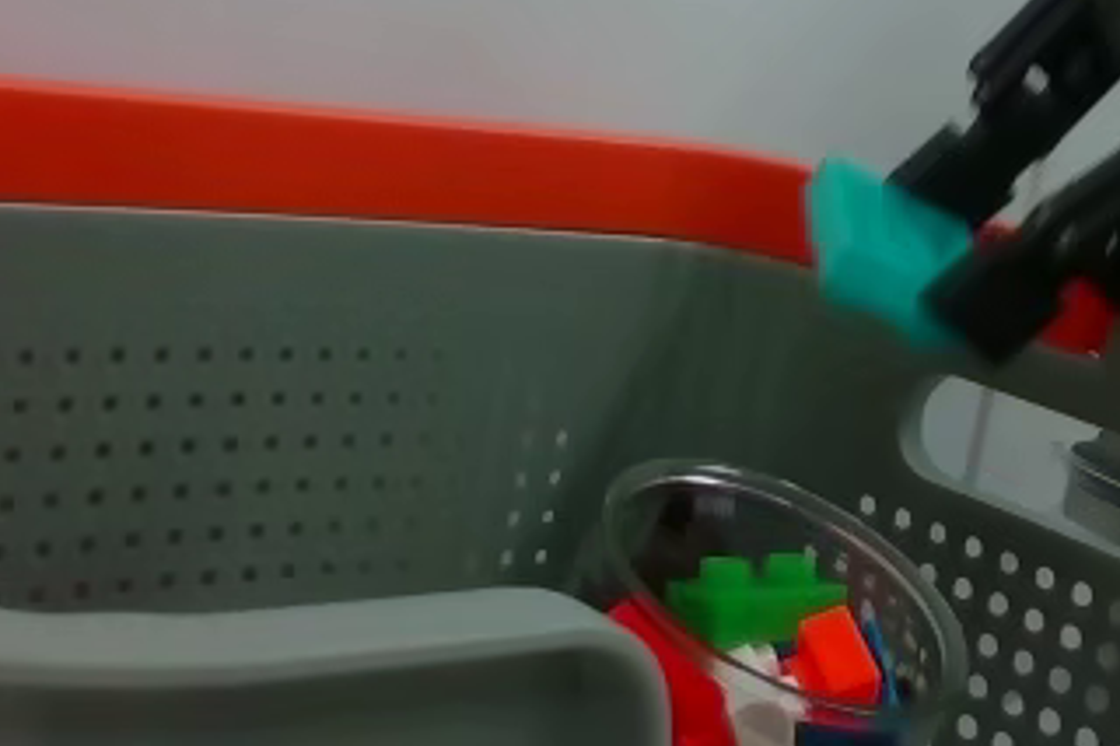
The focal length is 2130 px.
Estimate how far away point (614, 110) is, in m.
0.541
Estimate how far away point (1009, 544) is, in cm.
49.2
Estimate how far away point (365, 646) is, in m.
0.163
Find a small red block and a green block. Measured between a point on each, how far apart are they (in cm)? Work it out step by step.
Small red block: pixel (838, 670), depth ≈ 37.9 cm
Green block: pixel (729, 607), depth ≈ 38.1 cm
Gap across the image ≈ 2.2 cm
Depth gap = 38.1 - 37.9 = 0.2 cm
Straight-line distance = sqrt(gap across the image^2 + depth gap^2) = sqrt(2.2^2 + 0.2^2) = 2.2 cm
